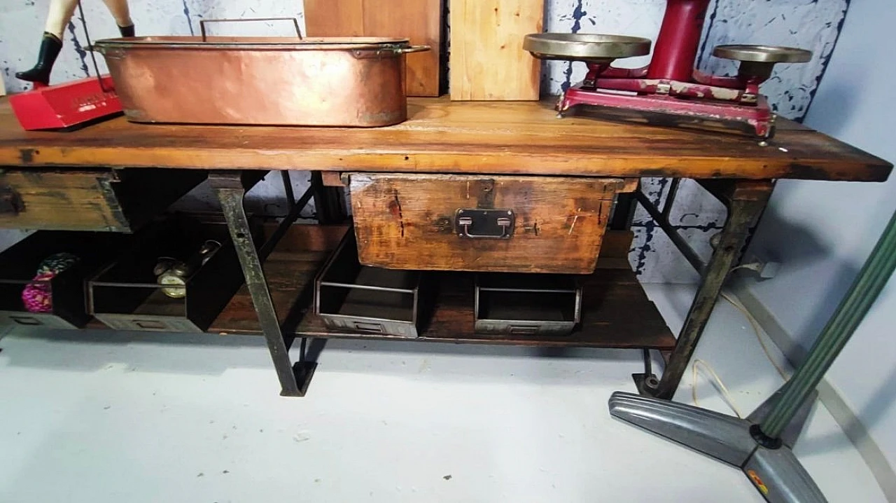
how far apart the copper fish kettle located at (x=260, y=79) and the metal latch on crate located at (x=485, y=223)
(A) 116.6 cm
(B) 55.7 cm
(C) 244.3 cm

B

Roughly how long would you say the copper fish kettle is?
(A) 123.0 cm
(B) 60.8 cm

B

Which object has the greater depth, the lower wooden shelf or the metal latch on crate?
(A) the lower wooden shelf
(B) the metal latch on crate

A

Whats the length of the copper pot lid located at (x=261, y=43)
(A) 63.5 cm
(B) 14.6 cm
(C) 30.5 cm

A

how long the metal latch on crate in real life
(A) 25.7 cm
(B) 12.0 cm

B

